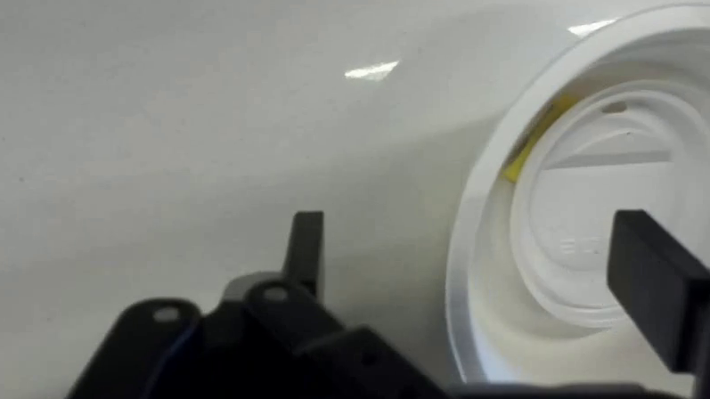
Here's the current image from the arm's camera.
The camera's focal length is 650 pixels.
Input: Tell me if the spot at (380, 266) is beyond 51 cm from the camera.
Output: no
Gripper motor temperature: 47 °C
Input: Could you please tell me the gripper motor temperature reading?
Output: 47 °C
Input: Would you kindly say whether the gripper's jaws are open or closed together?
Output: Open
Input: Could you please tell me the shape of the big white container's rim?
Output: Round
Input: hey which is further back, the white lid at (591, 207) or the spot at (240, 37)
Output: white lid at (591, 207)
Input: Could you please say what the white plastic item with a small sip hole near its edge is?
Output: A drink cup lid
